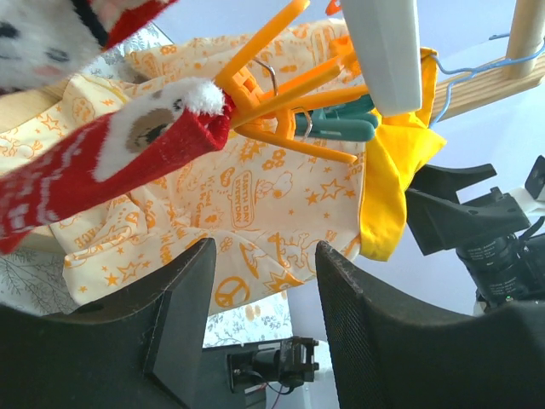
the pale orange-printed cloth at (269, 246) fingertip range (inches): 5.9
the wooden post at (529, 27) fingertip range (inches): 14.0
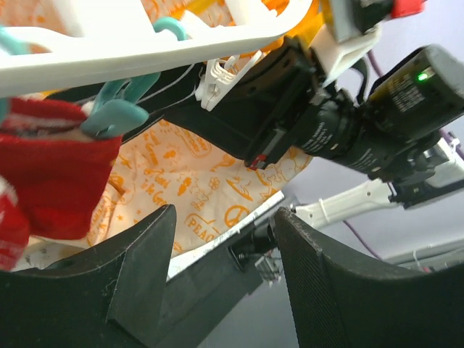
the pale orange-printed cloth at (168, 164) fingertip range (inches): 10.4
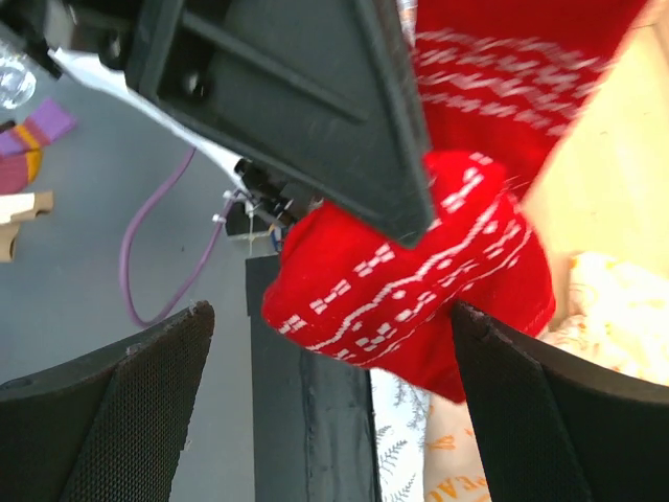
the pale orange-printed cloth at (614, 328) fingertip range (inches): 12.2
